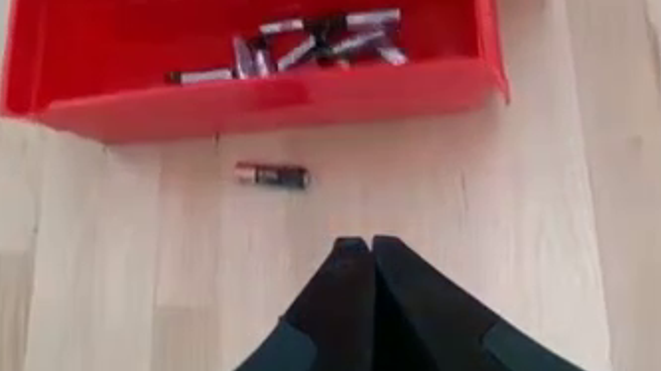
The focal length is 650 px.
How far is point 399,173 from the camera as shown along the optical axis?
0.42m

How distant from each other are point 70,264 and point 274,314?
15.4 cm

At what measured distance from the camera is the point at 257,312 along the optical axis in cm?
41.7

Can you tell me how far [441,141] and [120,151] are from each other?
0.23 meters

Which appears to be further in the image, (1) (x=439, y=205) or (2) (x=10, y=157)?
(2) (x=10, y=157)

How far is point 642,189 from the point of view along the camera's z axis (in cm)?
39.2

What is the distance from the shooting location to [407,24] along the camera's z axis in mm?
443

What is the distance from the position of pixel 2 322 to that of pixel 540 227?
0.37 m

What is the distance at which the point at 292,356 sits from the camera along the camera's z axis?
6.7cm

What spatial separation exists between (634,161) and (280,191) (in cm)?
22.1

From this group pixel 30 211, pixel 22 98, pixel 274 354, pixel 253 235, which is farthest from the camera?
pixel 30 211

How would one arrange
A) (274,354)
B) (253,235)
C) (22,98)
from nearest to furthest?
(274,354)
(22,98)
(253,235)

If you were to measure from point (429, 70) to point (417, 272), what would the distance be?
0.26m

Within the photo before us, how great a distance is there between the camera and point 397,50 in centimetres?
43.9

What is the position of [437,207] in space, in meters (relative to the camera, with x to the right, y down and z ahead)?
(0.067, 0.014, 0.412)

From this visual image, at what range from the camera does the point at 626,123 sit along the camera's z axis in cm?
40.3

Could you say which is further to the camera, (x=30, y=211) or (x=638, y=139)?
(x=30, y=211)

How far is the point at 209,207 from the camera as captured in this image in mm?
441

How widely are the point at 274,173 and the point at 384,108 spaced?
8.6 cm

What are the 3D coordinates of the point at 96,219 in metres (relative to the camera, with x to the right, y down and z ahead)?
(-0.167, 0.024, 0.455)

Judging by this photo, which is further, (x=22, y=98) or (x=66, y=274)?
(x=66, y=274)

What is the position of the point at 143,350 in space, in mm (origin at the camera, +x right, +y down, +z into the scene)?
(-123, 108, 424)

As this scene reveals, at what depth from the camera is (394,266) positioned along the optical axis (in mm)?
93
